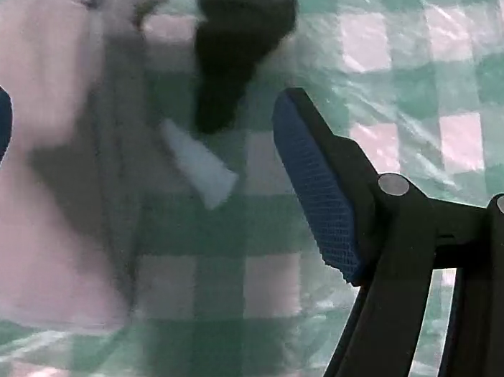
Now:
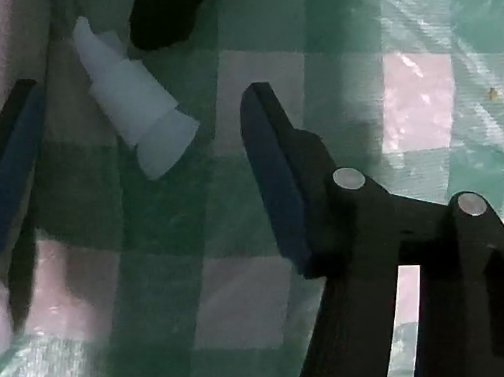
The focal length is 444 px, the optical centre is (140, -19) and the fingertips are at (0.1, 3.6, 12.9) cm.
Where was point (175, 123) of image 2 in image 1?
[224, 176]
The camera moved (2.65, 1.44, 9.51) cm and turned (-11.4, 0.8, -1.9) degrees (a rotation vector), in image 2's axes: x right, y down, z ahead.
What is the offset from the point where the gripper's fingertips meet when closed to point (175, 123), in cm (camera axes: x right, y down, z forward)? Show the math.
In image 1: (224, 176)
Lens distortion: too large to triangulate
Depth ≈ 12.9 cm
Right of the camera ≈ 1.1 cm
Down from the camera ≈ 4.3 cm
Offset = (right, down, depth) - fingertips = (1.1, 4.3, 12.9) - (0.1, 3.6, 12.9) = (1.0, 0.7, 0.0) cm
Between the fingers? yes
